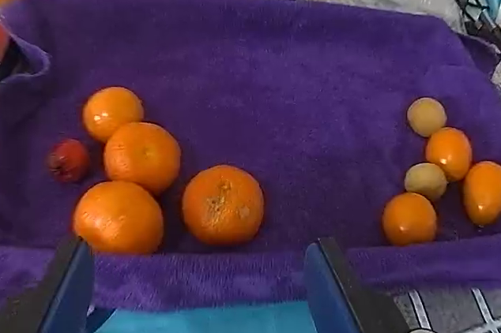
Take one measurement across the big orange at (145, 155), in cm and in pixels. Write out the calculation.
Real size ≈ 3.9 cm
Edge pixels: (106, 142), (178, 167)
Size in pixels = √((178 - 106)² + (167 - 142)²) = 76 px
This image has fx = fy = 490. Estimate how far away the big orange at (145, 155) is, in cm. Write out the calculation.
Distance from the camera = focal length · real size / size in pixels = 490 · 3.9 / 76 = 25.1 cm
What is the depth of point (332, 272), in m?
0.098
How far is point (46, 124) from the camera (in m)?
0.284
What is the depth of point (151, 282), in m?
0.202
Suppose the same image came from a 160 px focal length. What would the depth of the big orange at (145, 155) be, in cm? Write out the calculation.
Distance from the camera = focal length · real size / size in pixels = 160 · 3.9 / 76 = 8.2 cm
